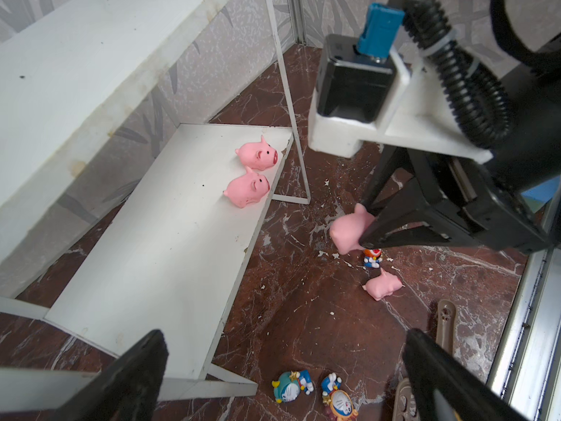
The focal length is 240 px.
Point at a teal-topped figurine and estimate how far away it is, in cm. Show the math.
Location: (295, 382)
Edge pixels: (273, 391), (311, 378)
Apparent size = √((311 − 273)² + (391 − 378)²) = 40 px
Real size ≈ 4.8 cm
Distance from the camera = focal length × real size / apparent size = 240 × 4.8 / 40 = 28.8 cm
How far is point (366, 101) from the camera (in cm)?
11.3
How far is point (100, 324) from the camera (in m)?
0.24
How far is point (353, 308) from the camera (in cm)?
35.1
